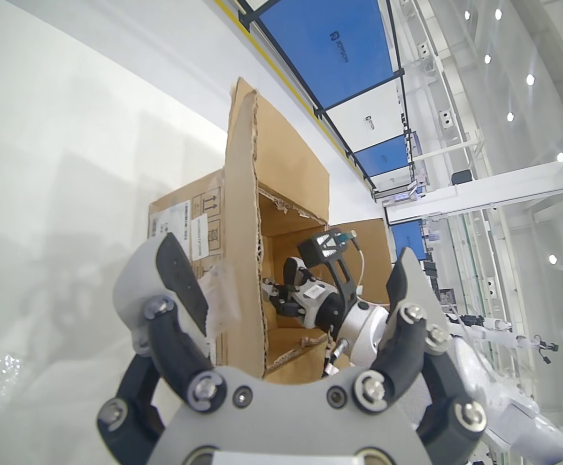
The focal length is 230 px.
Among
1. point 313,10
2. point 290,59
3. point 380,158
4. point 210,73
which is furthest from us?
point 380,158

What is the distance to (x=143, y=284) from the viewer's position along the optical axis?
78mm

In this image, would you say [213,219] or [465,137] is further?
[465,137]

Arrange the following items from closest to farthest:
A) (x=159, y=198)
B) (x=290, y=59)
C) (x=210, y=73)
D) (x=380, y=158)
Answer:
(x=159, y=198), (x=210, y=73), (x=290, y=59), (x=380, y=158)

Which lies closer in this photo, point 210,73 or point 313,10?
point 210,73

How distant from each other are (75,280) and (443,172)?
7998 mm

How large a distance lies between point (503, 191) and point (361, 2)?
6.138m

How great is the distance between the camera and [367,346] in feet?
0.835

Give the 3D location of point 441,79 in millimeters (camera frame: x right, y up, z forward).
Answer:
(4332, 4182, 5731)

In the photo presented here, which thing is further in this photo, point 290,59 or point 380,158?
point 380,158

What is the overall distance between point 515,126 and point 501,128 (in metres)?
0.331

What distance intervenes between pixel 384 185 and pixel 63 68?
19.990ft

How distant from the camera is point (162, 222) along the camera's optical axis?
0.313m

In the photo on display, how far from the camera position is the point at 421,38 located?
540.9 cm

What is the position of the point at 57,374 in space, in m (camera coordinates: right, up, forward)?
(-0.234, -0.147, 0.221)

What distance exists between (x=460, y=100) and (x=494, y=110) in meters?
0.939

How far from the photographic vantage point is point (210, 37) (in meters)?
1.553

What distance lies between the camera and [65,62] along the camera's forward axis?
0.279 meters

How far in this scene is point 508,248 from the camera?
19.059ft

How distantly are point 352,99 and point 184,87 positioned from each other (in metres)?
2.315

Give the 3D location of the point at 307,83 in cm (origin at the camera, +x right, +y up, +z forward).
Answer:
(29.8, 173.5, 260.1)

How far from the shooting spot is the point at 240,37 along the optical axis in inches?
74.24

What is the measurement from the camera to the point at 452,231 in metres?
6.763
